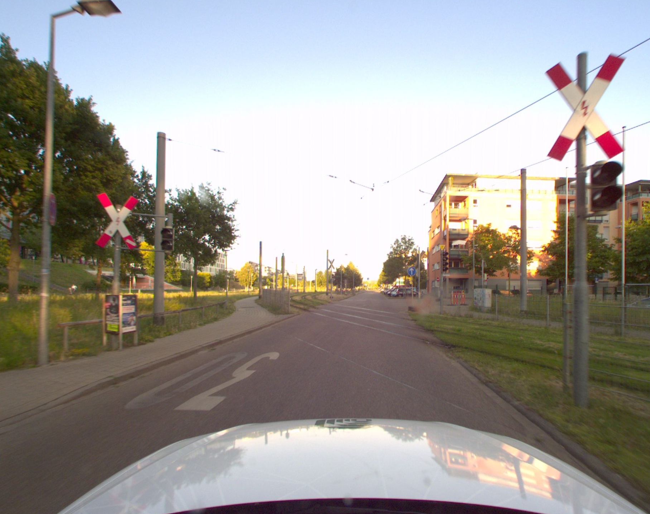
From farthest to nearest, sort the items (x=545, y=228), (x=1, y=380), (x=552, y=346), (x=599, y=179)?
(x=545, y=228) → (x=552, y=346) → (x=1, y=380) → (x=599, y=179)

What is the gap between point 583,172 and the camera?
427cm

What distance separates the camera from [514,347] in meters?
8.10

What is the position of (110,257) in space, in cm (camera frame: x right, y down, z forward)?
(-1506, 10, 2520)

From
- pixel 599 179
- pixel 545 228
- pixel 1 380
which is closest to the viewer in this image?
pixel 599 179

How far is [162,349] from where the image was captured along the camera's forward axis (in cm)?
818

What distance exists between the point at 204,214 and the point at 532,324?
26.2 metres

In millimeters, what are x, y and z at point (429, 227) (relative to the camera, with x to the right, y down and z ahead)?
(19534, -5310, 64486)

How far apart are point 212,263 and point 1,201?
18847 millimetres

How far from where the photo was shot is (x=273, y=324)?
568 inches

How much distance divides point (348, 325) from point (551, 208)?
47506 millimetres

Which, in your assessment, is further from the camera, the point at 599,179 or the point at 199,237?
the point at 199,237

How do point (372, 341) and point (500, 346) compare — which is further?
point (372, 341)

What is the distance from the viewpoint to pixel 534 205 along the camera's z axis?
1913 inches

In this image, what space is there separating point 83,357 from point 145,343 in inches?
66.6

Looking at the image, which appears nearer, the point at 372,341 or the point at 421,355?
the point at 421,355

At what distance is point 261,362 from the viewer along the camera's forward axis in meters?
7.08

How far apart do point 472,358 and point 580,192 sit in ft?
12.2

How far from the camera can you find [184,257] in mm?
31861

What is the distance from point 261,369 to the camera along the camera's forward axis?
253 inches

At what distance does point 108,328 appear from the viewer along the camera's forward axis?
34.4 ft

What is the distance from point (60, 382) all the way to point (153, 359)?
1.84 meters

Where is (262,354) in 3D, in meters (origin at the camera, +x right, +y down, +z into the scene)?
(-1.43, 2.25, 7.95)
